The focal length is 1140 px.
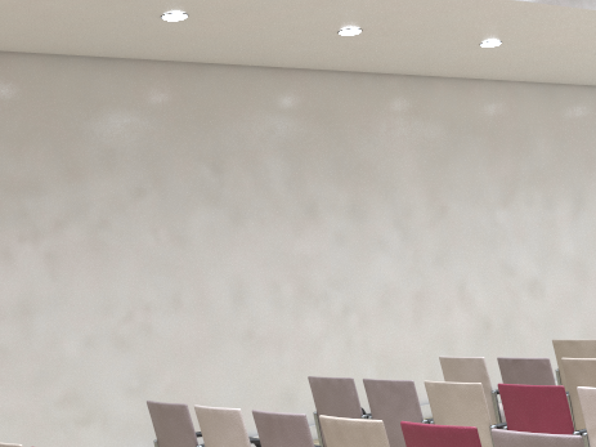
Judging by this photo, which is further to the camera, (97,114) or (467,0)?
(97,114)

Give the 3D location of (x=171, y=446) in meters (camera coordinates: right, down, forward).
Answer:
(-0.73, 1.29, 6.57)

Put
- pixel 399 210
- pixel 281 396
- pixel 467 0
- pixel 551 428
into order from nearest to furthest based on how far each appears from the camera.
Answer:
1. pixel 551 428
2. pixel 467 0
3. pixel 281 396
4. pixel 399 210

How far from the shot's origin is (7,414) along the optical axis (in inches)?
349

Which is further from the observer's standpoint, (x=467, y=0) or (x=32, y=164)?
(x=32, y=164)

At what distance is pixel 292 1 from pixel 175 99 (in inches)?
86.5

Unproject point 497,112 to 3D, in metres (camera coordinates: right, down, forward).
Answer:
(2.20, -1.22, 12.64)

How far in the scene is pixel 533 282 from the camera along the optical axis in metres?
12.8

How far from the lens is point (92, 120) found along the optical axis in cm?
955

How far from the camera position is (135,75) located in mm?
9844

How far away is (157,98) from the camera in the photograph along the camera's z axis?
32.7ft

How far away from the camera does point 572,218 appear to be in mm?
13281

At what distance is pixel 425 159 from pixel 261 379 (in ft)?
10.0

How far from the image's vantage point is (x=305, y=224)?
1085 centimetres

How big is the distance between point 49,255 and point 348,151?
3378 millimetres

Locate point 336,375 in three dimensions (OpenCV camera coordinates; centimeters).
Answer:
(37, 146, 1094)

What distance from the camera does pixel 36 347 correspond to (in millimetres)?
9070

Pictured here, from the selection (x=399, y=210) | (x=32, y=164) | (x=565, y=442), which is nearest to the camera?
(x=565, y=442)

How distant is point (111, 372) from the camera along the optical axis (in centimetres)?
946

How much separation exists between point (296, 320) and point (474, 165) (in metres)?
2.95

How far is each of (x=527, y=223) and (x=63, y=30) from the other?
6.24 meters

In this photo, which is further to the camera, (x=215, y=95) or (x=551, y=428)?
(x=215, y=95)

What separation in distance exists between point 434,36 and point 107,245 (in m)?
3.31
